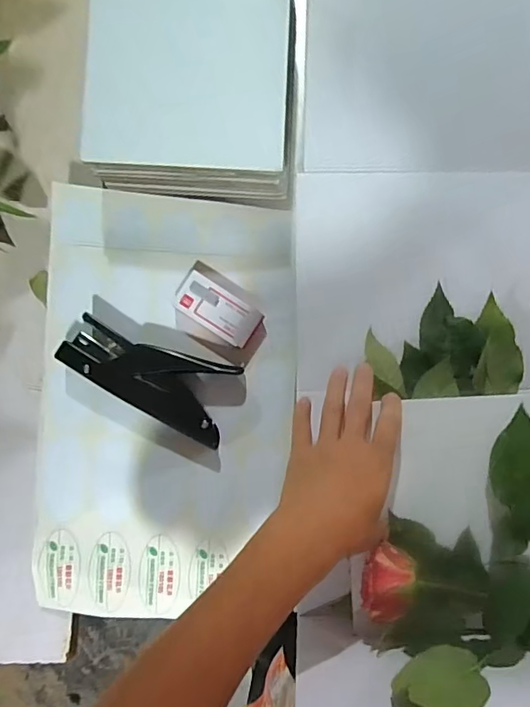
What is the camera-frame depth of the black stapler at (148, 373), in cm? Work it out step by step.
Edge pixels: (54, 356), (204, 409)
Physical span across the line of sight ≈ 13.8 cm
Span in the image = √((204 − 54)² + (409 − 356)²) = 159 px
Focal length ≈ 500 px
Distance = focal length × physical span ÷ span in the image = 500 × 13.8 ÷ 159 = 43.4 cm
